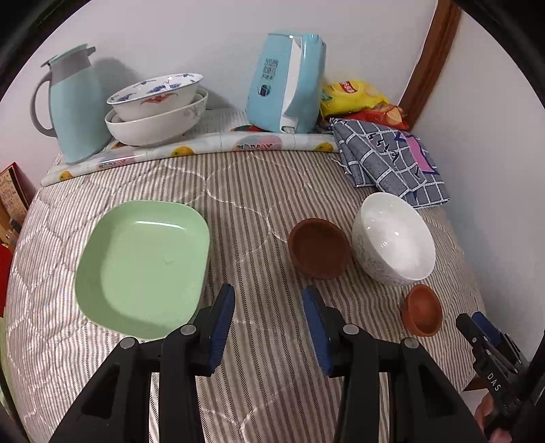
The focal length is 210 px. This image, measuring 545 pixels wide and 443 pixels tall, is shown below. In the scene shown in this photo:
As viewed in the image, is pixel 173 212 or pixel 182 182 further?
pixel 182 182

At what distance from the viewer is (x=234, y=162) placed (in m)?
0.32

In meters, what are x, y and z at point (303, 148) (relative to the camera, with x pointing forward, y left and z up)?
(0.347, -0.061, 0.157)

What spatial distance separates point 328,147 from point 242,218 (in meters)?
0.22

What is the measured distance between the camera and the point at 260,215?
0.27 m

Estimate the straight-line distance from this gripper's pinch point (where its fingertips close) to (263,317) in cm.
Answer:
8.5

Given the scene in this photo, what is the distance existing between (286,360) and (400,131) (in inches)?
19.85

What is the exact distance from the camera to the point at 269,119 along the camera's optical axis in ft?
1.12

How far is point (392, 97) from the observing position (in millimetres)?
463

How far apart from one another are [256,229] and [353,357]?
0.20m

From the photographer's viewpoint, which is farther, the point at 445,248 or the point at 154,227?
the point at 445,248

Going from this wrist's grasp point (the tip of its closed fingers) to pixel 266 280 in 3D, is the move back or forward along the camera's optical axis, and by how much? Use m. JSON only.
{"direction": "forward", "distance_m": 0.094}

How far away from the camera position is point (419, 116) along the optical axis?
1.503 ft

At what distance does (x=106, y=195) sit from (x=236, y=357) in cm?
29.4

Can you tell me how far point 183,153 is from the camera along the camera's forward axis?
296mm

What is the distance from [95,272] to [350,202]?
0.36 meters

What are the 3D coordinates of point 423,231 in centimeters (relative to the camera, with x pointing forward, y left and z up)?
(23.3, -21.3, 0.7)

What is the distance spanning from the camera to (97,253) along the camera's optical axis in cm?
17.7

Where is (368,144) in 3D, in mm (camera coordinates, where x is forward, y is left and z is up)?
(296, -165, 153)

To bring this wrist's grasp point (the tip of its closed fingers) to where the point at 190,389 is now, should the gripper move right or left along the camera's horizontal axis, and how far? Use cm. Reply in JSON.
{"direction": "left", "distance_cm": 2.4}

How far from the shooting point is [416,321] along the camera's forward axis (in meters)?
0.21

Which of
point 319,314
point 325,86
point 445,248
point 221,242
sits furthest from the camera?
point 325,86

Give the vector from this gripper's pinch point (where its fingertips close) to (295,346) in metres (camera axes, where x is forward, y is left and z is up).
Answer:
(0.060, -0.026, -0.075)

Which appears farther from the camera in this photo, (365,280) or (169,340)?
(365,280)

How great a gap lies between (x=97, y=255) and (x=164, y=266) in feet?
0.28

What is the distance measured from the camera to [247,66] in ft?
1.15

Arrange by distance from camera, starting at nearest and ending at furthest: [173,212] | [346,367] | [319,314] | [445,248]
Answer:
[346,367] → [319,314] → [173,212] → [445,248]
